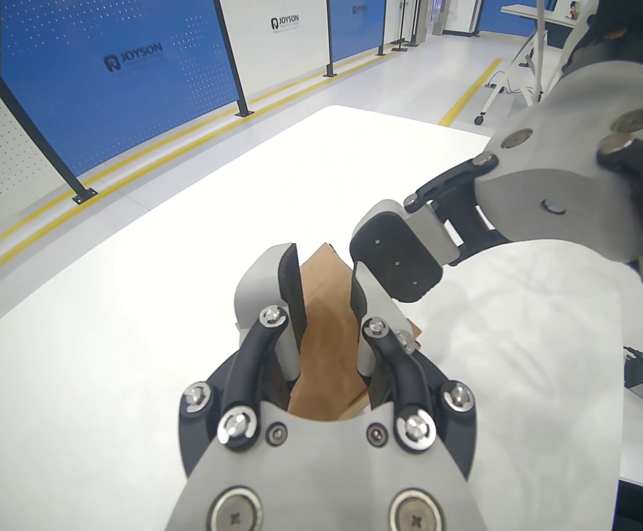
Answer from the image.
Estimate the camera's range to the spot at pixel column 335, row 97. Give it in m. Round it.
2.5
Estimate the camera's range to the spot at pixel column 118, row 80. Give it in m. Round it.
1.4
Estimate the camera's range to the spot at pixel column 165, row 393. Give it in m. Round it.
0.2
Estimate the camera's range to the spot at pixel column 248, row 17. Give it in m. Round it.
1.9
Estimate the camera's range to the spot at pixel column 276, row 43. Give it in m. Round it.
2.2
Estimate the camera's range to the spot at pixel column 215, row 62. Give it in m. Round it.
1.9
